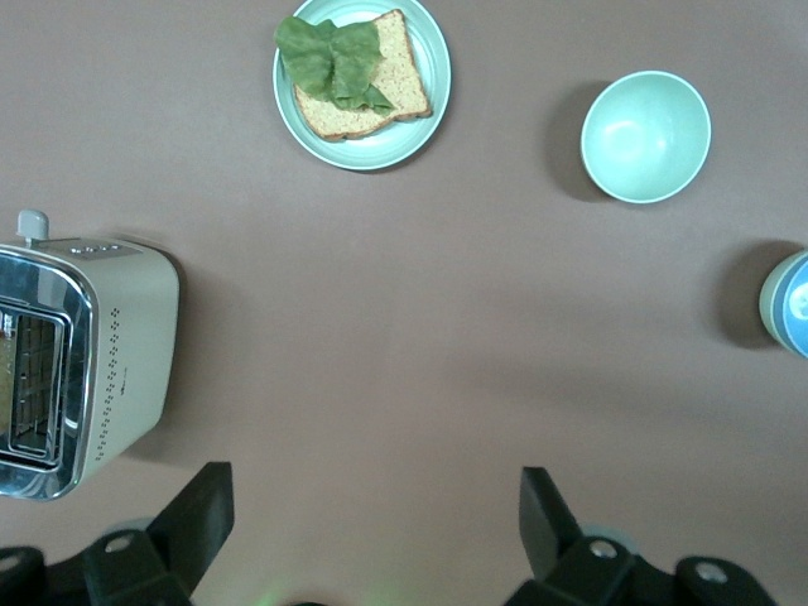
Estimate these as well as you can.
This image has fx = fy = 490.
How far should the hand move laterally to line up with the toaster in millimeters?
left 283
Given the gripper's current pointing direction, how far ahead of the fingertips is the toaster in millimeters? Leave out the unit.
285
